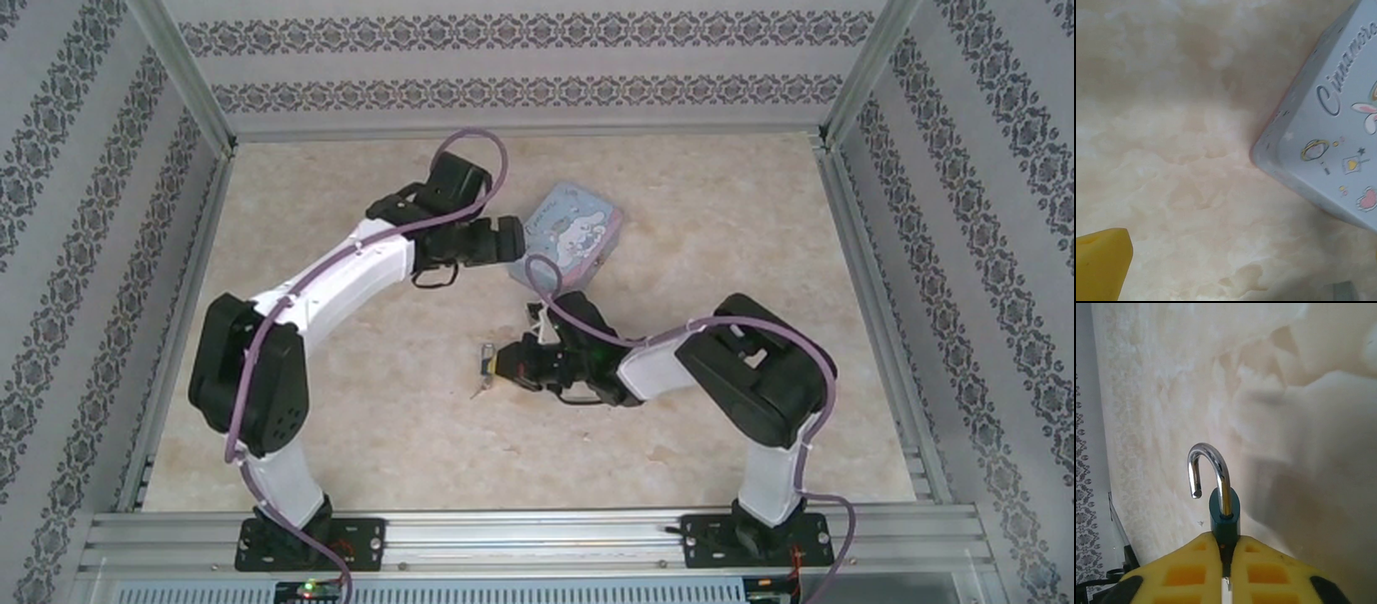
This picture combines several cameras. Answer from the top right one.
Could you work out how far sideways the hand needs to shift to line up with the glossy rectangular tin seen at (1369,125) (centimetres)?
It's 8.3 cm to the right.
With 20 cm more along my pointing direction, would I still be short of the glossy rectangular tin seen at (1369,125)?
no
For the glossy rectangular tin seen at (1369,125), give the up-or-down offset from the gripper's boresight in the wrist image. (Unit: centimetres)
I'd say 1.2 cm up.
